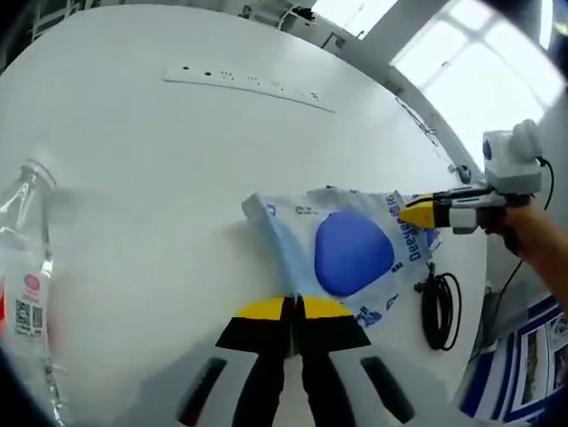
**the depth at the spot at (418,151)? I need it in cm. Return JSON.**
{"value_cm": 57.1}

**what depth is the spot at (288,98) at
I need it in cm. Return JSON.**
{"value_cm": 28.5}

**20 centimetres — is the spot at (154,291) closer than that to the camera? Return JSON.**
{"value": true}

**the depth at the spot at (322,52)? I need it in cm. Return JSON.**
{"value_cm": 68.3}

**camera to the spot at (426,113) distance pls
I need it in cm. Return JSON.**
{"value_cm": 174.0}

